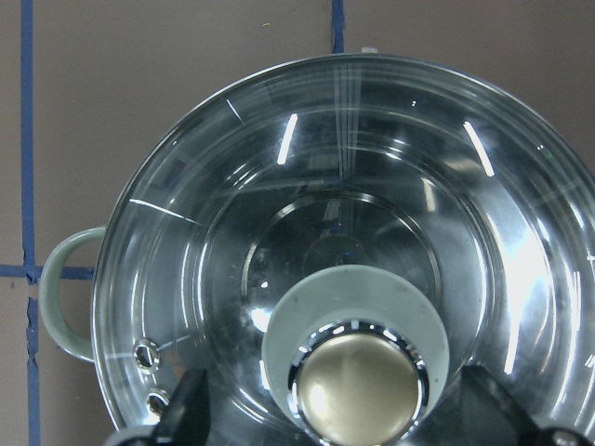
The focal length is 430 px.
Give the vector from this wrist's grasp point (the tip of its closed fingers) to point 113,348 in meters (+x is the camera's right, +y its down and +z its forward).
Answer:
(-0.100, 0.001, 0.043)

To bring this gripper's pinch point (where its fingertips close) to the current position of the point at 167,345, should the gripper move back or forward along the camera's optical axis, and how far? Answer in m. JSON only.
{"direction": "forward", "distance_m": 0.063}

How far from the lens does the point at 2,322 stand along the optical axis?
346 millimetres

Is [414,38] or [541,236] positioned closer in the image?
[541,236]

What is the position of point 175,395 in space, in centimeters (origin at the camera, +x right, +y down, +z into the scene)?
(-3.9, 5.3, 13.0)

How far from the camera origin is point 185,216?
22.6 centimetres

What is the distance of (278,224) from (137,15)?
19.8 centimetres

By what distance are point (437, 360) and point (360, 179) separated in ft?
0.453

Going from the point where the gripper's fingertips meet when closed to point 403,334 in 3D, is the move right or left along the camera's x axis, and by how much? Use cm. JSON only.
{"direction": "right", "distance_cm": 2.1}

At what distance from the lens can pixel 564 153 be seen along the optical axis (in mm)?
183

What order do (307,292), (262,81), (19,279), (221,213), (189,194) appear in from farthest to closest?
(19,279), (221,213), (189,194), (262,81), (307,292)

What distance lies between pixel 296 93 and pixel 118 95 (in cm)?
19.3

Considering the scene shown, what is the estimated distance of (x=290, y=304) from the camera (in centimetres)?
15.8

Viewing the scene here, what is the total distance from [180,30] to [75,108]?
0.102 metres

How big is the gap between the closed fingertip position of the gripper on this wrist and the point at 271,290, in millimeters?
144

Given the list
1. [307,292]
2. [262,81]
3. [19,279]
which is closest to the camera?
[307,292]

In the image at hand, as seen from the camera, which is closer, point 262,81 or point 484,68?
point 262,81

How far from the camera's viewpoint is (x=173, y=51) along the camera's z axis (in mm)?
327

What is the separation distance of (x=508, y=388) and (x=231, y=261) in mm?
177

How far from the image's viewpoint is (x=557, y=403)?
20.1 cm

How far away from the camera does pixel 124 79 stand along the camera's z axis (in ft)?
1.085

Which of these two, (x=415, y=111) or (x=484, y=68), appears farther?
(x=484, y=68)

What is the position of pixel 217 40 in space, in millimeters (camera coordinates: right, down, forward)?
(-65, -136, 325)

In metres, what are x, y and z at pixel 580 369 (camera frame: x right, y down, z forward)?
(0.127, 0.069, 0.196)

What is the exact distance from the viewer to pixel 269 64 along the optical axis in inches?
12.73

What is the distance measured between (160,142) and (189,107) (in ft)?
0.462

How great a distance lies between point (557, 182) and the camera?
0.619 ft
